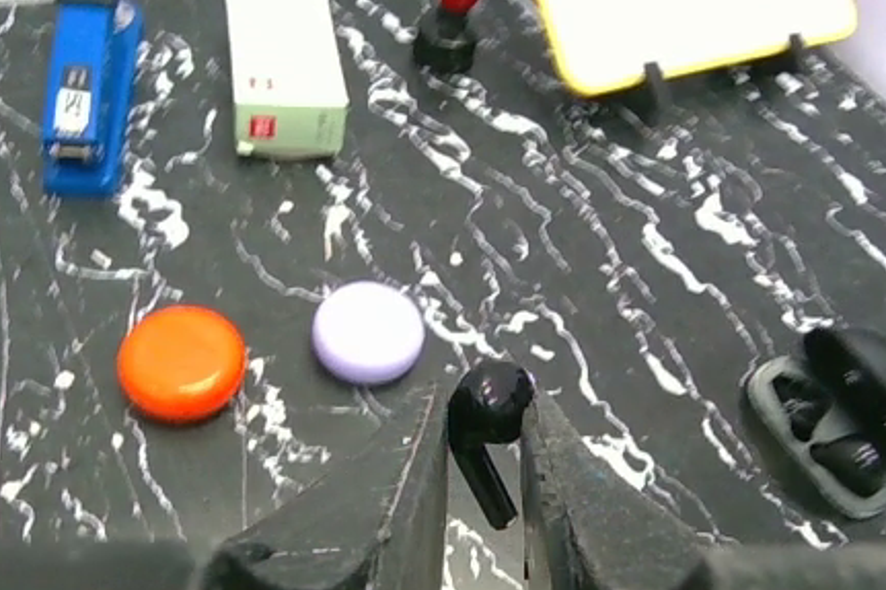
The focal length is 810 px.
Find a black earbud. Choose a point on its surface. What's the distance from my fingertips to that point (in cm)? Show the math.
Where the fingertips would meet: pixel (483, 412), depth ~ 14.9 cm
Black earbud: pixel (492, 397), depth ~ 14.3 cm
Ahead = object depth - fingertip depth = 14.3 - 14.9 = -0.6 cm
Right of the fingertips ~ 0.2 cm
Down from the fingertips ~ -0.3 cm
Straight-line distance = sqrt(ahead**2 + right**2 + down**2) = sqrt((-0.6)**2 + 0.2**2 + (-0.3)**2) = 0.7 cm
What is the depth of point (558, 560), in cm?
7.8
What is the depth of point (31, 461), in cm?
30.3
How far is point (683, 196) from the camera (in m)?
0.49
